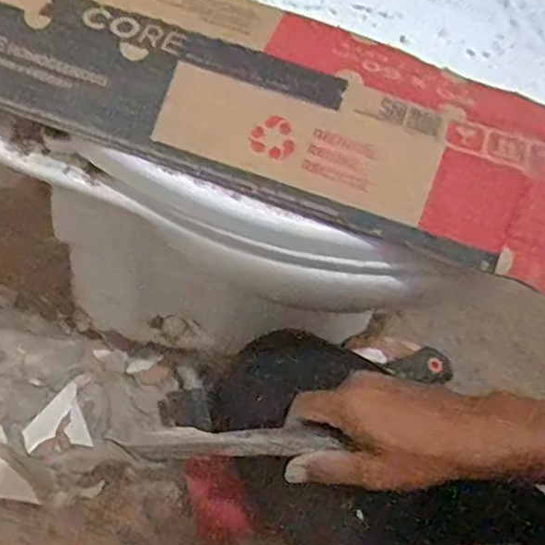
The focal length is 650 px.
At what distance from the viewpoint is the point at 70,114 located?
436mm

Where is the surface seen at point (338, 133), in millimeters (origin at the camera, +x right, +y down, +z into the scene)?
(41, -90, 442)

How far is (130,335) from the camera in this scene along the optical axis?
2.615ft

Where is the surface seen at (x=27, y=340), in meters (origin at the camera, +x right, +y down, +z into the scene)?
(-0.305, 0.084, 0.776)

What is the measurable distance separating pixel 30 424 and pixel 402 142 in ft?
1.75

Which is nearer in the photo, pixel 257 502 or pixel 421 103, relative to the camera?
pixel 421 103

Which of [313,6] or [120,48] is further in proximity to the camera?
[313,6]

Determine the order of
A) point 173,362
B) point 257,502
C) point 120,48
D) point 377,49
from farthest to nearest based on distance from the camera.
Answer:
point 173,362 → point 257,502 → point 377,49 → point 120,48

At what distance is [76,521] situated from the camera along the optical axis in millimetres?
689

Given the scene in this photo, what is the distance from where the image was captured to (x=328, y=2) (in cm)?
52.2

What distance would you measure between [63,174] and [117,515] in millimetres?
416

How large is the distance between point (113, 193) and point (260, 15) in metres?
0.17

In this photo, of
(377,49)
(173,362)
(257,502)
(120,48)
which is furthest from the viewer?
(173,362)

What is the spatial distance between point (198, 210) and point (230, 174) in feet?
0.12

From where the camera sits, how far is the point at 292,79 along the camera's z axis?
0.45 m

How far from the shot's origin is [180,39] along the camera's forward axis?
1.453 ft

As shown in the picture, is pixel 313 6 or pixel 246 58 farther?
pixel 313 6

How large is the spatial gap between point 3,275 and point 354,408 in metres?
0.53

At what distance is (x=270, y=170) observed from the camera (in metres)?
0.44

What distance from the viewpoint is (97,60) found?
44.0 cm

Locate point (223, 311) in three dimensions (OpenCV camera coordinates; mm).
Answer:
(-61, 48, 790)

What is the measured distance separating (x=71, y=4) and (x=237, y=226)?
19.3cm

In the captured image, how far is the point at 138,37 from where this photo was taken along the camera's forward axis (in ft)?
1.45
